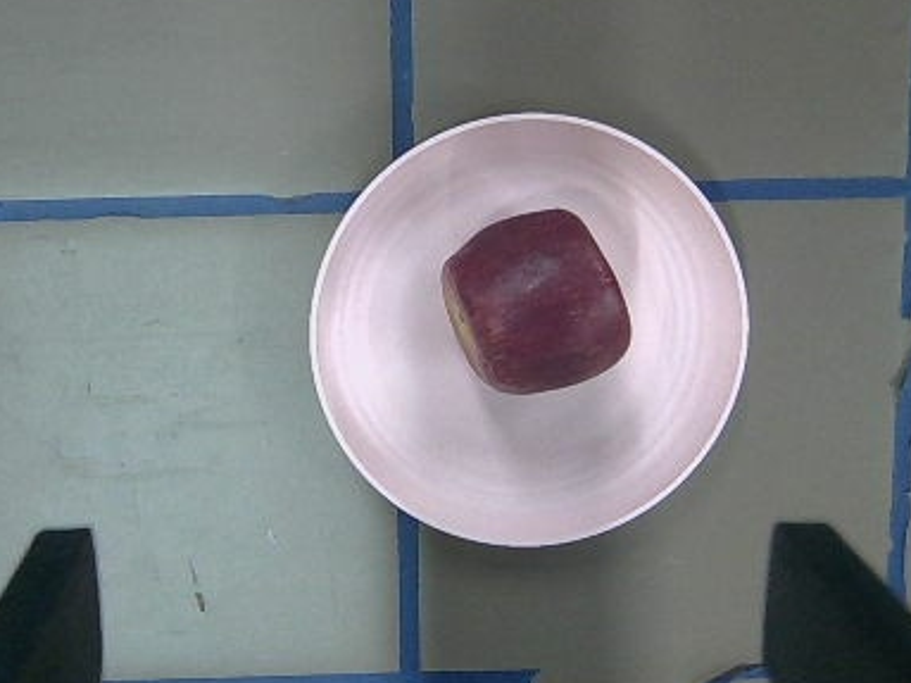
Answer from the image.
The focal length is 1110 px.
**Question:** What distance separates the plate at pixel 522,465 from the camera?
**Answer:** I'd estimate 526 mm.

**Question:** Tell me the width of the plate at pixel 522,465 in the real world.
**Answer:** Looks like 196 mm.

